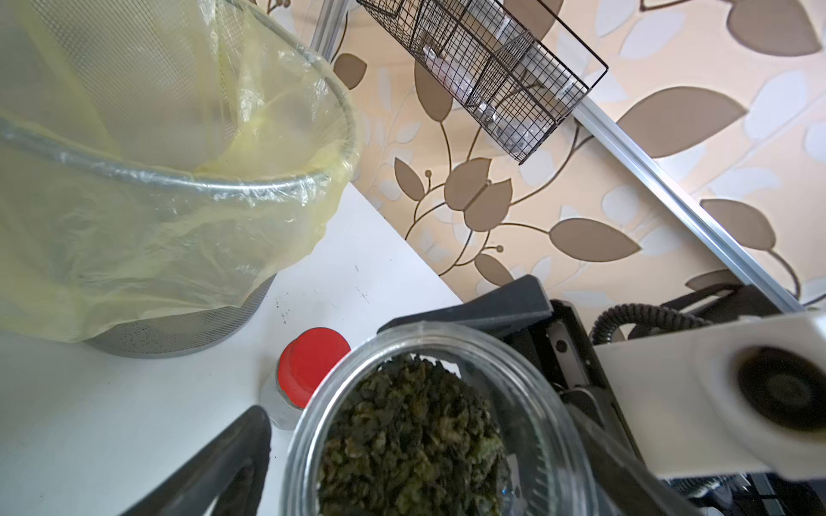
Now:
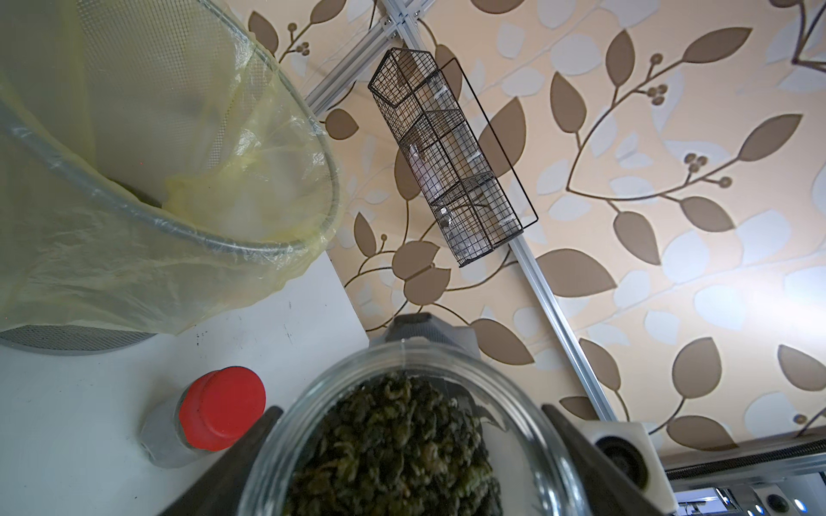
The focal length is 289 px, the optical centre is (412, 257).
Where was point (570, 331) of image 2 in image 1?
[686, 195]
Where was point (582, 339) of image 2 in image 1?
[705, 201]
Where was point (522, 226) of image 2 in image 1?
[587, 87]
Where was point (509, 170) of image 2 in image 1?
[553, 24]
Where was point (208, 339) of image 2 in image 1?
[292, 316]
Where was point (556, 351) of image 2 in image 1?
[670, 227]
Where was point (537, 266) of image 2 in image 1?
[620, 131]
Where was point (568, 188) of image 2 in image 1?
[644, 7]
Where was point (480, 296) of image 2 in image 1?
[553, 195]
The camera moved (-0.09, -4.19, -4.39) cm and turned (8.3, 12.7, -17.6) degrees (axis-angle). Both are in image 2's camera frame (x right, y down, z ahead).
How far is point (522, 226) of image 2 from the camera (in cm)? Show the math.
In image 1: (587, 87)
Lens distortion: small, but non-square pixels can throw off triangulation
Depth ≈ 57.4 cm
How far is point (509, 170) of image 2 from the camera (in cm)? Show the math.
In image 1: (553, 24)
Lens distortion: small, but non-square pixels can throw off triangulation
Depth ≈ 59.5 cm
